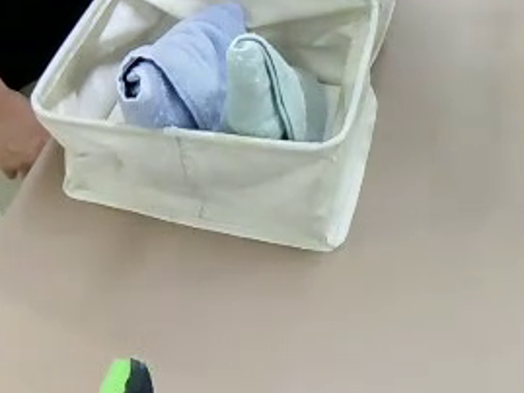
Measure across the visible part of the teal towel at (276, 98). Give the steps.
Real size ~ 6.9 cm
Edges: (275, 138), (278, 52)
Size in pixels = sqrt((278 - 275)**2 + (138 - 52)**2) = 86 px
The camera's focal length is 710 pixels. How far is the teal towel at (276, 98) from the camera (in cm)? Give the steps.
Distance from the camera = focal length * real size / size in pixels = 710 * 6.9 / 86 = 57.0 cm
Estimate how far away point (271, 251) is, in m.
0.63
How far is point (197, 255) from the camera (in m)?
0.63
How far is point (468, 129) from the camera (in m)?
0.74
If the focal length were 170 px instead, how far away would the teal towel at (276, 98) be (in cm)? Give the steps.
Distance from the camera = focal length * real size / size in pixels = 170 * 6.9 / 86 = 13.6 cm
